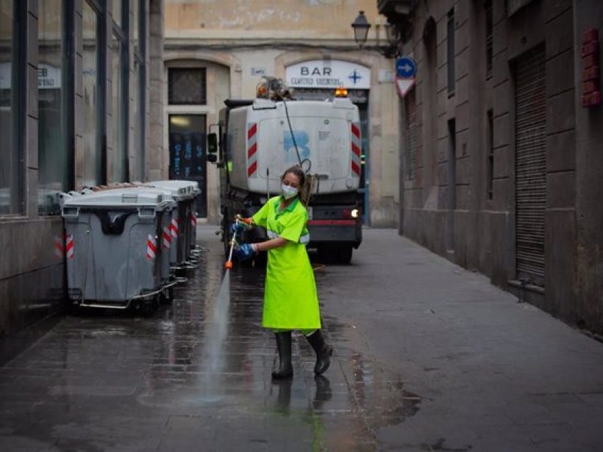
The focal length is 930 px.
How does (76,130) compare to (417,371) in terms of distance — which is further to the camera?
(76,130)

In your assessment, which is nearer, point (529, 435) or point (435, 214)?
point (529, 435)

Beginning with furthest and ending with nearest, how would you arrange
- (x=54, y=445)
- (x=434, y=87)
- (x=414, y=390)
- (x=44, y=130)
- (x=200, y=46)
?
(x=200, y=46), (x=434, y=87), (x=44, y=130), (x=414, y=390), (x=54, y=445)

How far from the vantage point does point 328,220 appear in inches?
657

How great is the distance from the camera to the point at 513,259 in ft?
40.0

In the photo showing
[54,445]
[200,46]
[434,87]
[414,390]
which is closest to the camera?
[54,445]

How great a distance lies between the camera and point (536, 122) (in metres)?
11.4

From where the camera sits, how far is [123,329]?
31.2ft

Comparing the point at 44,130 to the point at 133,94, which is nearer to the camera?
the point at 44,130

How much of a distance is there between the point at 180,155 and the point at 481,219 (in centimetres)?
1707

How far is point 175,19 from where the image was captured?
1148 inches

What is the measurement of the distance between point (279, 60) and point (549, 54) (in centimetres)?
1956

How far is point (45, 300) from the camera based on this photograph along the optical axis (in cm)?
906

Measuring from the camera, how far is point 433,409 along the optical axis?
6360 millimetres

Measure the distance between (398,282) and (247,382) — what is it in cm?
725

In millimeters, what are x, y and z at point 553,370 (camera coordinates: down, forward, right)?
(1184, 7613, 2064)

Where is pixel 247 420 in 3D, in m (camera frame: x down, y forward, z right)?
(1.26, 6.00, -0.35)

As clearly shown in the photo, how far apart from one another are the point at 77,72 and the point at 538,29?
5569 mm

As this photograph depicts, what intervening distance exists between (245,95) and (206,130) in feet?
5.56

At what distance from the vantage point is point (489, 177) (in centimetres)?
1435

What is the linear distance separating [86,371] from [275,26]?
2334cm

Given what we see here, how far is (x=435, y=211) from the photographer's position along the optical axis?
61.1ft

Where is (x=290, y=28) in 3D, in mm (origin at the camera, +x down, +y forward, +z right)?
(-6303, 29576, -365)
